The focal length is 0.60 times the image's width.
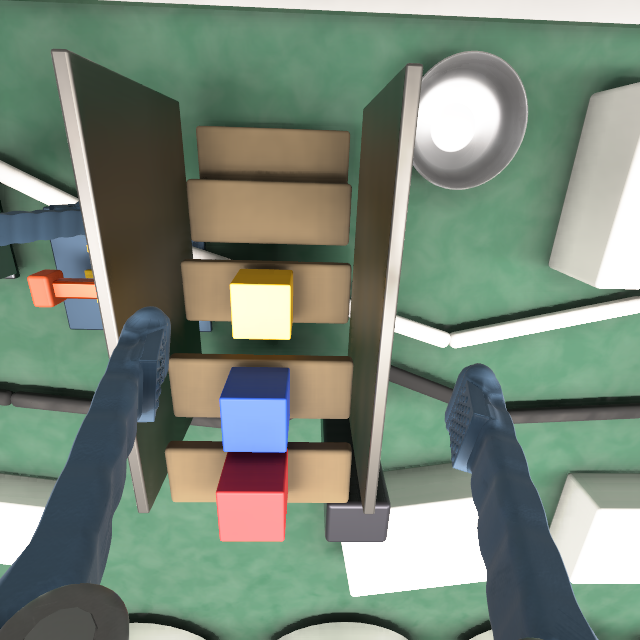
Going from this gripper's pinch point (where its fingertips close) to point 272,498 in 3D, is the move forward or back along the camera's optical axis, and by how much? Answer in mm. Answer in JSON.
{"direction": "forward", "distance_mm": 110}

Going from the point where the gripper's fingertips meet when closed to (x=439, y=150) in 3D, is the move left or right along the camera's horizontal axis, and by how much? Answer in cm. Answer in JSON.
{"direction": "right", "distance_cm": 14.0}

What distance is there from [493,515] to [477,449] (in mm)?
35

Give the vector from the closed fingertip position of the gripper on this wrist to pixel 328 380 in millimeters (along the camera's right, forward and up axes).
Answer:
(10, 167, -32)

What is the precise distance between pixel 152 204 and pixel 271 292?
0.12 meters

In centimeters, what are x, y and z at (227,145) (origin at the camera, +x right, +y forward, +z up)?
(-9.6, 40.8, 18.1)

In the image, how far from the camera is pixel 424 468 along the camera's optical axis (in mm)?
625

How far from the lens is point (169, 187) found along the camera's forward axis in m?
0.36

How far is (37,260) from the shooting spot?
0.50 metres

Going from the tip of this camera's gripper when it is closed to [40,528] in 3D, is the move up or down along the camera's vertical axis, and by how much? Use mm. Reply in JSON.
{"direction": "down", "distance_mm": 18}

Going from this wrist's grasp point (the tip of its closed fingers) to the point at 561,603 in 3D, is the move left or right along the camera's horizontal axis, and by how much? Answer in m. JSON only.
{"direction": "right", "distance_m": 0.051}

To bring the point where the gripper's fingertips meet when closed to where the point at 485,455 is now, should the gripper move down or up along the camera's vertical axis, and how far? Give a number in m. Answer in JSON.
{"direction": "down", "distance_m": 0.023}

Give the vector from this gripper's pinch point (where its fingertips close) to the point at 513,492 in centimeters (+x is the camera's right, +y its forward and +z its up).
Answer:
(5.5, -6.9, -2.6)

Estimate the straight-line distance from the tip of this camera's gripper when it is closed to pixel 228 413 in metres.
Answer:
0.14

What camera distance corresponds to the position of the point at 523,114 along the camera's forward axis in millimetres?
410

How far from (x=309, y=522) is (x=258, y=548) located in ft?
0.36

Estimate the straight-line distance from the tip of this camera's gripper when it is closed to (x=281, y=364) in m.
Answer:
0.16

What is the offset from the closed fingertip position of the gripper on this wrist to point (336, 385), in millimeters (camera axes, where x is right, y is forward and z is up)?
(17, 169, -37)

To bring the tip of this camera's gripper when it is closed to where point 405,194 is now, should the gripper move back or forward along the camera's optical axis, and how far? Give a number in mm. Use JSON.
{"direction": "forward", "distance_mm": 62}

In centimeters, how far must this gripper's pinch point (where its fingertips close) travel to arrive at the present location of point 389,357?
11.6
